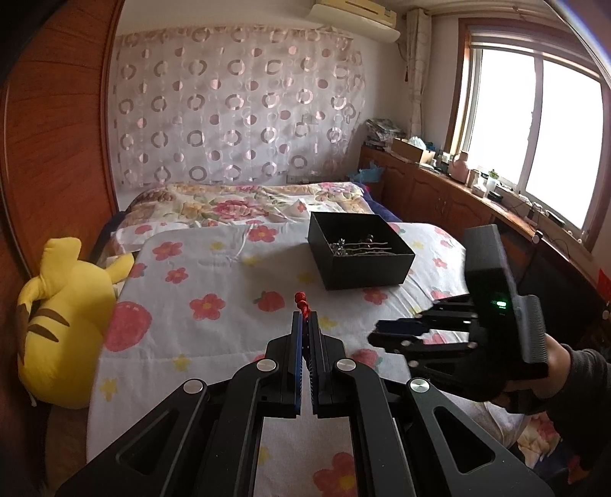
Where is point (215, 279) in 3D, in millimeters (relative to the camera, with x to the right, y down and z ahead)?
(-122, 26, 304)

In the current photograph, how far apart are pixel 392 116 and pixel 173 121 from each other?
2118 millimetres

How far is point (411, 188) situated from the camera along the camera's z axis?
5.480ft

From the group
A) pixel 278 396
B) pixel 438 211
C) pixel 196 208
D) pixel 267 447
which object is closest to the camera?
pixel 278 396

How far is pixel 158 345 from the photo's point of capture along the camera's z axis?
207mm

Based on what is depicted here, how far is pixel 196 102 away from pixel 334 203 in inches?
55.99

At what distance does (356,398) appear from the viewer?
0.062 metres

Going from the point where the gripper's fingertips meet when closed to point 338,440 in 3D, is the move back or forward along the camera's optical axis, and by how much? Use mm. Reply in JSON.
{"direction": "forward", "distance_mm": 27}

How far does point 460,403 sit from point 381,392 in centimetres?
22.0

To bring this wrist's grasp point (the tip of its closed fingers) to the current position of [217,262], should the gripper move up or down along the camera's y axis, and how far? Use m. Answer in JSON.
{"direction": "up", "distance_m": 0.031}

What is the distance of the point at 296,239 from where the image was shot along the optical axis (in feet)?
1.345

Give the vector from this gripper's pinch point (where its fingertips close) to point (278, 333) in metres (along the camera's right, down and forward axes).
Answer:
(-0.029, 0.045, 0.118)

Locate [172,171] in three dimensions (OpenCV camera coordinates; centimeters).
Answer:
(-116.2, -76.9, 170.8)

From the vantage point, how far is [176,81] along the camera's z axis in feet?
4.112

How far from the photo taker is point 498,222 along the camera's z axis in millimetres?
1038

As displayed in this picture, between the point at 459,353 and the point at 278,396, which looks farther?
the point at 459,353

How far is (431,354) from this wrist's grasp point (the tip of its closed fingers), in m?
0.118

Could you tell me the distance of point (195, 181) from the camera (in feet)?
6.034

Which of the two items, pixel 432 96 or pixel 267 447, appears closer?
pixel 267 447

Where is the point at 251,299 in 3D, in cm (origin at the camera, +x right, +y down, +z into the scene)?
(-6.6, 4.9, 28.4)

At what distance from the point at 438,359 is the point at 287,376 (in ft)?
0.476

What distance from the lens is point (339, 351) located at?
0.090m

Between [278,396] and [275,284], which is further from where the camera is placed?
[275,284]

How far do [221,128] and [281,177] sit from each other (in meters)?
0.734

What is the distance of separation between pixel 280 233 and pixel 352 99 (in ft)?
6.791

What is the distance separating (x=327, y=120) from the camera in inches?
73.97

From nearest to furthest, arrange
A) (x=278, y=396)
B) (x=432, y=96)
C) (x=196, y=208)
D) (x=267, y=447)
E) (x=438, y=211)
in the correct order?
(x=278, y=396)
(x=267, y=447)
(x=196, y=208)
(x=438, y=211)
(x=432, y=96)
